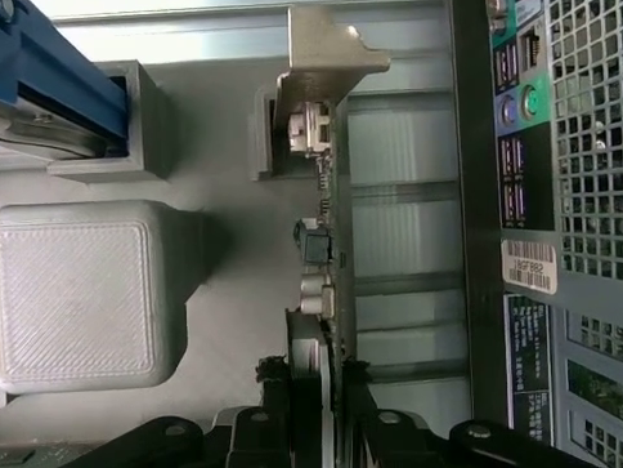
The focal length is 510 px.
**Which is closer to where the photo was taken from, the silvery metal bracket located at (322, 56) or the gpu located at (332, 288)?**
The silvery metal bracket is closest.

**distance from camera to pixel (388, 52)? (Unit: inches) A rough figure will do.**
I'd estimate 9 in.

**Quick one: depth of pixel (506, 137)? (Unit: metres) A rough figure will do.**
Its depth is about 0.20 m.

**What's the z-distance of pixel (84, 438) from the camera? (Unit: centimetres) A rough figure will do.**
21 cm from the camera.

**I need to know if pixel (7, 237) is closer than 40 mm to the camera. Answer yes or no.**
no

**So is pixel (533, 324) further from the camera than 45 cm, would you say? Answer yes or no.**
no

